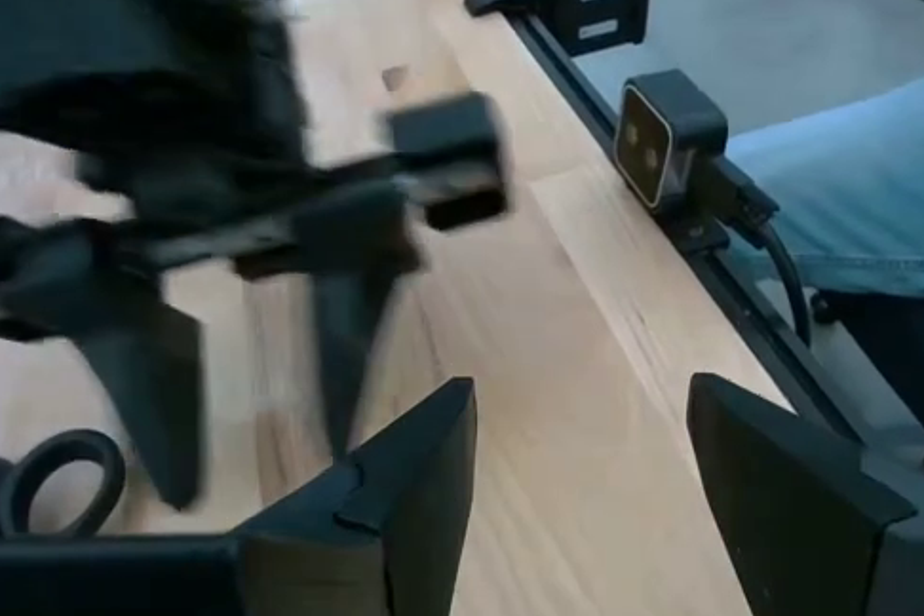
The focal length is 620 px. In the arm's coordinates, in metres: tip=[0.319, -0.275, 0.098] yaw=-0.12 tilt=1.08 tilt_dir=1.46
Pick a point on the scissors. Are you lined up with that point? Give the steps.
Scissors: at (73, 445)
Where the gripper would land if lowered vertically: (565, 578)
Error right in the picture ~ -0.179 m
Error up in the picture ~ 0.048 m
Picture right, in the arm's axes = (cos(yaw), sin(yaw)) = (cos(-0.12), sin(-0.12)) = (0.993, -0.120)
Picture up, in the arm's axes = (-sin(yaw), cos(yaw)) = (0.120, 0.993)
Move = error right * picture right + error up * picture up = -0.179 * (0.993, -0.120) + 0.048 * (0.120, 0.993) = (-0.172, 0.069) m
Target = tip + move = (0.319, -0.275) + (-0.172, 0.069) = (0.147, -0.206) m
Length of the move = sqrt((-0.172)**2 + 0.069**2) = 0.185 m
Lined up (within 0.02 m)? 0.185 >= 0.02, so no
